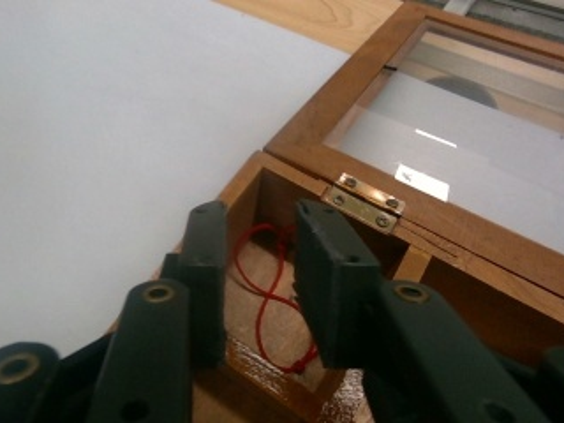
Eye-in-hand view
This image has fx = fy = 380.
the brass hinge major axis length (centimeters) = 2.5
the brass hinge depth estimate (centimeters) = 13.1
